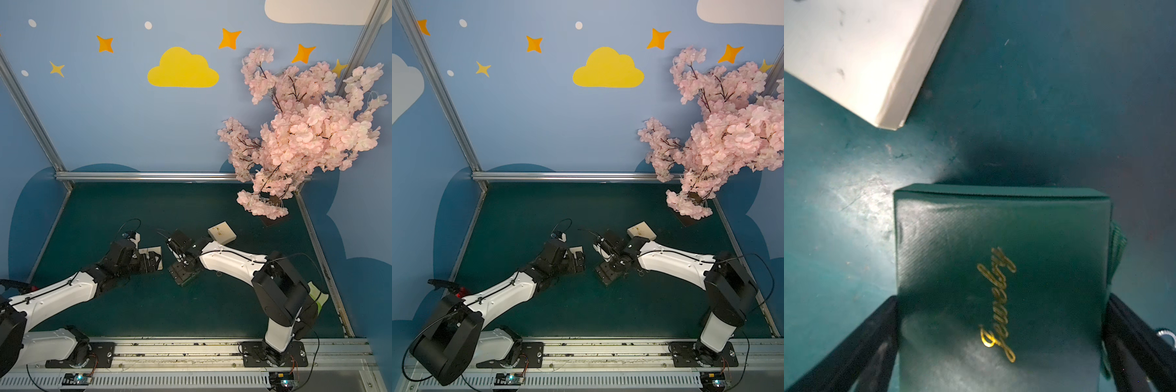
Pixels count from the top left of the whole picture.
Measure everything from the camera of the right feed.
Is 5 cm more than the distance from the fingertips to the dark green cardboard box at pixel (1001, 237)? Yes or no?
Yes
